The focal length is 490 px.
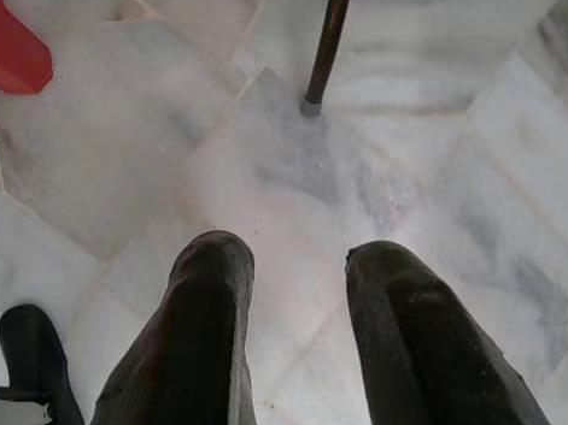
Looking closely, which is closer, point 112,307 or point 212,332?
point 212,332

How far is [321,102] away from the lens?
2.189 feet

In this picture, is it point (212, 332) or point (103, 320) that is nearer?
point (212, 332)

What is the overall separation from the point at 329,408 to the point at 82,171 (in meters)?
0.461

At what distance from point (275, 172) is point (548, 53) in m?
0.410

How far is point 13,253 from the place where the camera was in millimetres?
644

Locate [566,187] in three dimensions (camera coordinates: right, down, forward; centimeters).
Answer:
(38.7, -3.5, 68.2)

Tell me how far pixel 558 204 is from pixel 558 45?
0.717 ft

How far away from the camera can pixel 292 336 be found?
0.655 m

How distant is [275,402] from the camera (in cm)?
65.2

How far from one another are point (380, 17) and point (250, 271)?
25.82 inches

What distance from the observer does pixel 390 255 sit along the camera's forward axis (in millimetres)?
88

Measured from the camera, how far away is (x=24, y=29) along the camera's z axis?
0.599 m

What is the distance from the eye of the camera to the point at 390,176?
66.9 centimetres

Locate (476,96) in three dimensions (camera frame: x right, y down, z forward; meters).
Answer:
(0.263, -0.158, 0.679)

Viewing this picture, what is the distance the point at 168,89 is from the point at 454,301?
0.643 metres

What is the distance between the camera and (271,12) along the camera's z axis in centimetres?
66.9

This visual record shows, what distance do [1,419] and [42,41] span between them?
0.481 m

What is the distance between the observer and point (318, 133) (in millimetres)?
667

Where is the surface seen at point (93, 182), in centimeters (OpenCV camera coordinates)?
(-25.7, -4.1, 65.3)
